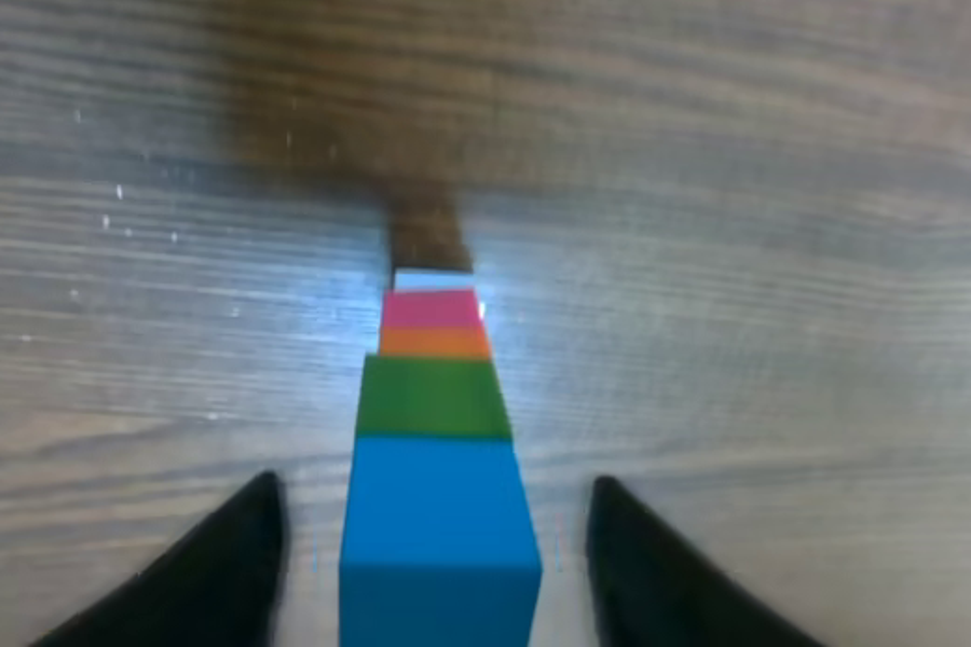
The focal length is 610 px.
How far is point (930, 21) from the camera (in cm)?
17.8
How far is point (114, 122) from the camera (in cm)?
17.7
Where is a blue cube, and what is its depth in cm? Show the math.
Location: (442, 571)
Edge pixels: (343, 541), (535, 541)
Apparent size = 535 − 343 = 192 px
Actual size ≈ 2.5 cm
Distance = focal length × actual size ÷ apparent size = 610 × 2.5 ÷ 192 = 7.9 cm
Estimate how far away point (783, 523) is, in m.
0.25
